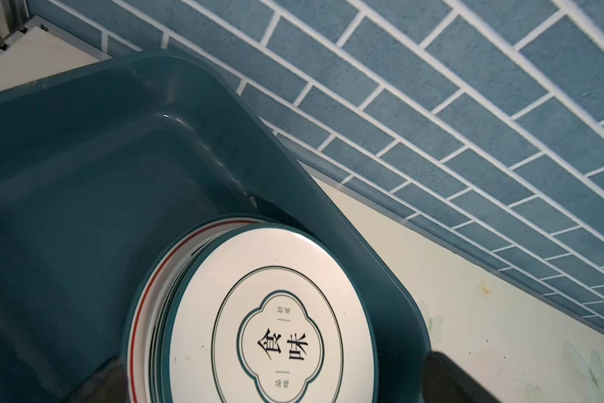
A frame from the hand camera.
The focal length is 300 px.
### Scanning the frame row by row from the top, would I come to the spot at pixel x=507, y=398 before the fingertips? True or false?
false

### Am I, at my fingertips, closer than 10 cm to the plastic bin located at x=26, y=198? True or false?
false

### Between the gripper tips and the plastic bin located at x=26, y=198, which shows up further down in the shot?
the gripper tips

